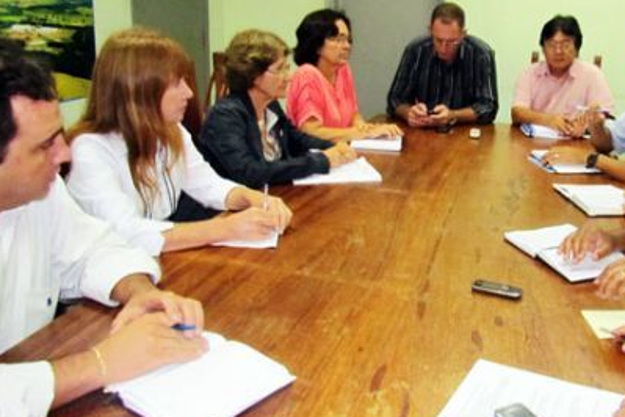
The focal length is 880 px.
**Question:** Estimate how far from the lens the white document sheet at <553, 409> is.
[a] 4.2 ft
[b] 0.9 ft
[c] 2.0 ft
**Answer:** a

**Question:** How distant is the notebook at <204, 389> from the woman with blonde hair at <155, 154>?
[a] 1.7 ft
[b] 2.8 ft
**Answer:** b

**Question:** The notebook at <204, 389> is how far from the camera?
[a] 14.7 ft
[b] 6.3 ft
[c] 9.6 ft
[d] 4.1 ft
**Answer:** d

